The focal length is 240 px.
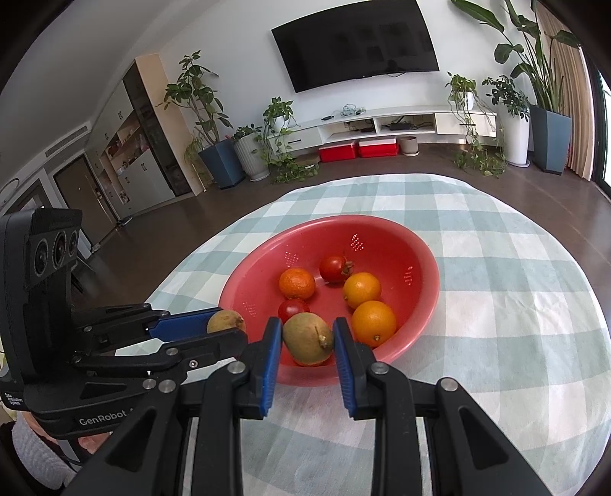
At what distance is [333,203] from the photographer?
1.353 feet

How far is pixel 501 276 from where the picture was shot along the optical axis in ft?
0.629

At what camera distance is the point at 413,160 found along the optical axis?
1.628m

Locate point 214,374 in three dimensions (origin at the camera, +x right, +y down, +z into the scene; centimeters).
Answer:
(-3.3, 3.9, 7.2)

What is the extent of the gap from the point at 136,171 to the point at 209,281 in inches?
160.91

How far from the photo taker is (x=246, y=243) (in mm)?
392

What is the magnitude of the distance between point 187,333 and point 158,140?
343.2 centimetres

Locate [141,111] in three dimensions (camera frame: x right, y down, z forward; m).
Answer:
(-2.262, -2.111, 2.071)

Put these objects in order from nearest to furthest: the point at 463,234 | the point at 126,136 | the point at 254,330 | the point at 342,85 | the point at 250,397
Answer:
the point at 250,397, the point at 254,330, the point at 463,234, the point at 342,85, the point at 126,136

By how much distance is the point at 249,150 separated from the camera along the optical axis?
2082 millimetres

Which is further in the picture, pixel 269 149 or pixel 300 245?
pixel 269 149

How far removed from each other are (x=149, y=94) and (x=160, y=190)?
160.9 cm

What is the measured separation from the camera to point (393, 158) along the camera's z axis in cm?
173.7

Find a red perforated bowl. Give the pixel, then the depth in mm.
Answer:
[424, 267], 170 mm

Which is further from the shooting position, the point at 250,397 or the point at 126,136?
the point at 126,136

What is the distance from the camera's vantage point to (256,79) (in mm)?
1749

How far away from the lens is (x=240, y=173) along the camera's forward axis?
96.15 inches

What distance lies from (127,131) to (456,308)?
4.411 meters
